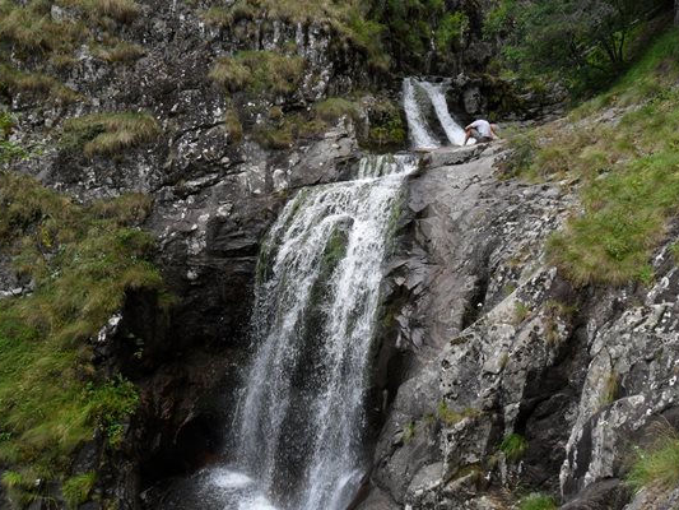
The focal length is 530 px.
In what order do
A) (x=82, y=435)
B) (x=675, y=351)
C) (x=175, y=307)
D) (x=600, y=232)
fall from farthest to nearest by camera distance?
1. (x=175, y=307)
2. (x=82, y=435)
3. (x=600, y=232)
4. (x=675, y=351)

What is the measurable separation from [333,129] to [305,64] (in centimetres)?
283

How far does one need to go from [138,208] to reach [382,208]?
6.97m

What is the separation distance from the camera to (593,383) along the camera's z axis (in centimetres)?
638

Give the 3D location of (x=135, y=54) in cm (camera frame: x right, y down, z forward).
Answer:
(-663, -652, 1724)

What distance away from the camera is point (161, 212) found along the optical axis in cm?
1480

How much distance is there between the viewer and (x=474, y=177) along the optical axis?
1213 centimetres

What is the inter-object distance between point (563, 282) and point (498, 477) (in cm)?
283

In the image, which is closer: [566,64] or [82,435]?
[82,435]

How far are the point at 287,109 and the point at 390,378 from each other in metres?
10.00

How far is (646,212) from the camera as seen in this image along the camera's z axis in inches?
291

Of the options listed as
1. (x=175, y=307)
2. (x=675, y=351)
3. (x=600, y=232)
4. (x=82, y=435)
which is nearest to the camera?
(x=675, y=351)

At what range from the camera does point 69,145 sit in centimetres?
1534

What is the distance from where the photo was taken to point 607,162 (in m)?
9.68

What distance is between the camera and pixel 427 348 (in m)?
9.78

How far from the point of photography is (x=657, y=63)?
1275cm

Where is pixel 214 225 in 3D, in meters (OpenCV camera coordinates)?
(-3.36, -0.81, 14.28)

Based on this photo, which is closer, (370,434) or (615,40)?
(370,434)

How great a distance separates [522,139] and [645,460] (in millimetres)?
8421

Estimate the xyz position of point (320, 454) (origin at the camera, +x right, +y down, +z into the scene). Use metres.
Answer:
(-0.38, 3.98, 10.56)

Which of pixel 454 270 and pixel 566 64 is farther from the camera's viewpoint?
pixel 566 64

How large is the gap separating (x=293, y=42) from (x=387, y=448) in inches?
542

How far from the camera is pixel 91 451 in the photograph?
9966 millimetres
